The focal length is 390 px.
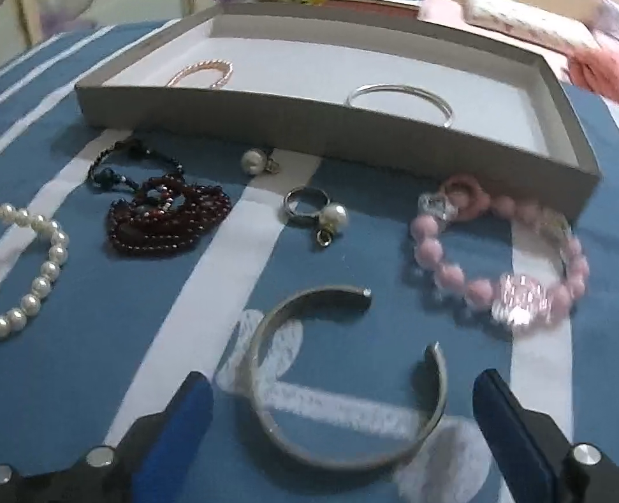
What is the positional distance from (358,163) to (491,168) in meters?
0.068

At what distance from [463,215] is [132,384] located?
0.155 m

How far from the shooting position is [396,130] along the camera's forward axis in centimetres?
17.6

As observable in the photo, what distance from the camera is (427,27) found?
11.88 inches

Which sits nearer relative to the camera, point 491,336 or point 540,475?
point 540,475

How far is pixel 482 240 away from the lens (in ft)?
0.549

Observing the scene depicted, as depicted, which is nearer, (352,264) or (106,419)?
(106,419)

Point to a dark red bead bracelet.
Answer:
(167, 218)

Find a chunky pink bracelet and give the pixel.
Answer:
(505, 256)

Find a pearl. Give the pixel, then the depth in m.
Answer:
(333,218), 0.163 m

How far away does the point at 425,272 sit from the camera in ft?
0.509

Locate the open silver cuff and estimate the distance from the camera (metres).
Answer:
(346, 377), 0.126 metres

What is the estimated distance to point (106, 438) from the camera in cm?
10.9

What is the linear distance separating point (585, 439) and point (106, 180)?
25.2cm

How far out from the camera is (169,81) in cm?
27.2

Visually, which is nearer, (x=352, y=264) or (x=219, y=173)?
(x=352, y=264)

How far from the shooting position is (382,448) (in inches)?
4.30

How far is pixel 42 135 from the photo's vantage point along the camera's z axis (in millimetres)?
243

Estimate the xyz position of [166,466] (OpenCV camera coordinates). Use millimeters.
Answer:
(-34, 48, 76)

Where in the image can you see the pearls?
(7, 269)

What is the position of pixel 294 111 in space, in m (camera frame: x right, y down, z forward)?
(-0.008, -0.070, 0.187)

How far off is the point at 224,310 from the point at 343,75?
0.707ft
